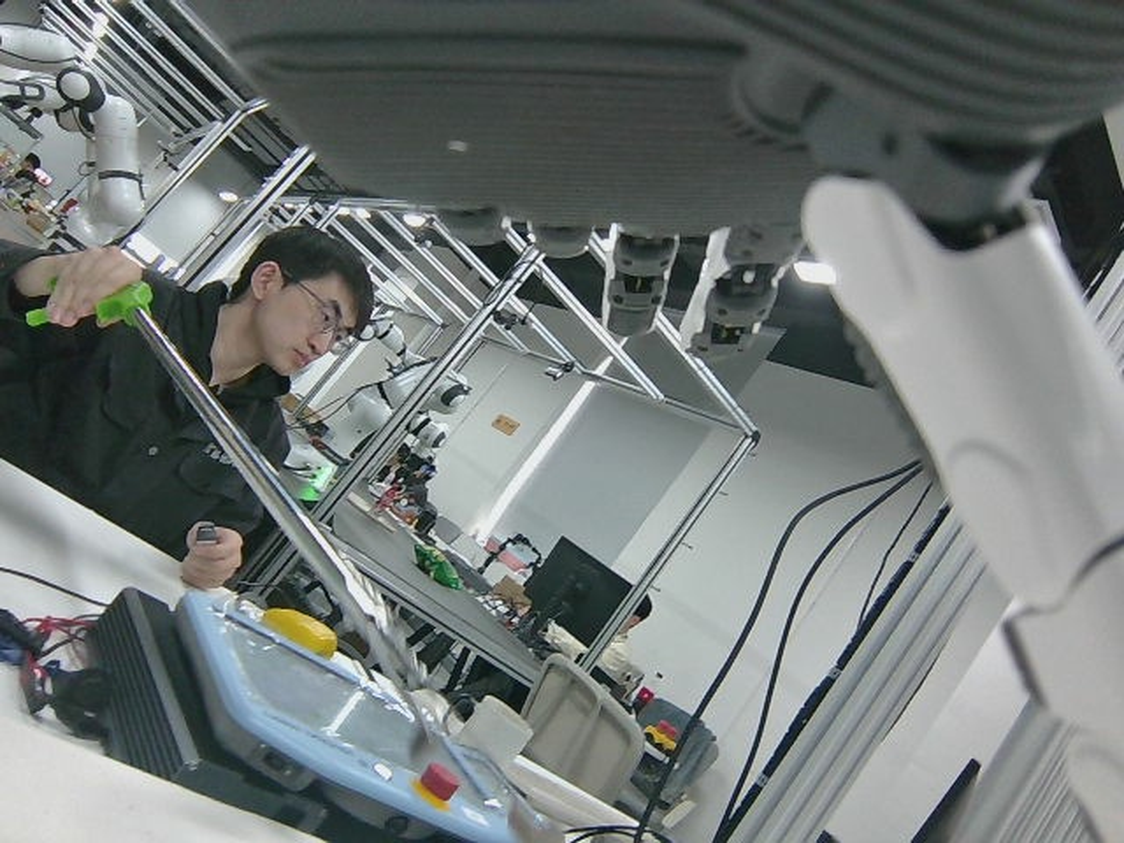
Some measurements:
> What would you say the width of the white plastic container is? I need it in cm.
Around 9 cm across.
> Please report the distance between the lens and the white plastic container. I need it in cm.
Depth: 115 cm.
